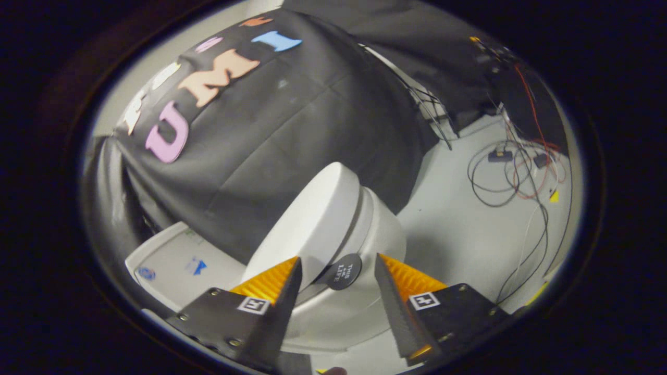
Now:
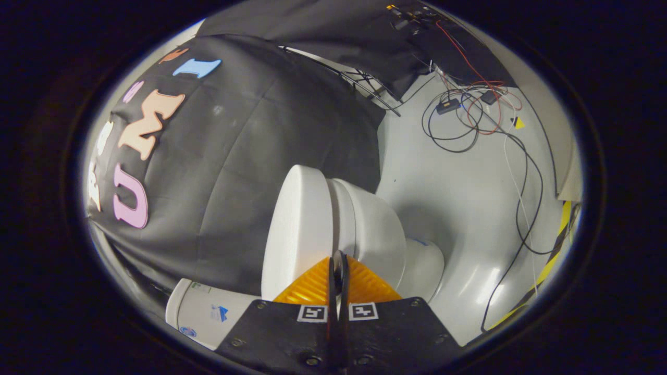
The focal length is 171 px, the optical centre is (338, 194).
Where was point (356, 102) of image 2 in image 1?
[414, 121]
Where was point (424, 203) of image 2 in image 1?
[434, 241]
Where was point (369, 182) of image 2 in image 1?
[395, 203]
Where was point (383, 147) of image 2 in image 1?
[424, 172]
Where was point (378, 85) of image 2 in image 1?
[442, 112]
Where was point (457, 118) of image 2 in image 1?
[504, 172]
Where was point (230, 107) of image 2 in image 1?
[295, 85]
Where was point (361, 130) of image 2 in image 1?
[411, 150]
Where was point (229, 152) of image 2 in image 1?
[279, 128]
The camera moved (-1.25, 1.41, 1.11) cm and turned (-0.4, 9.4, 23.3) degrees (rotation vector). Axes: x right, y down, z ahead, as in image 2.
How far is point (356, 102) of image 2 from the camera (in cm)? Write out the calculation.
Match in image 1: (414, 121)
Lens distortion: too large to triangulate
Estimated depth ~ 82.1 cm
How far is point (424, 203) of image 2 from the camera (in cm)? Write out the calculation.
Match in image 1: (434, 241)
Lens distortion: too large to triangulate
Estimated depth ~ 54.5 cm
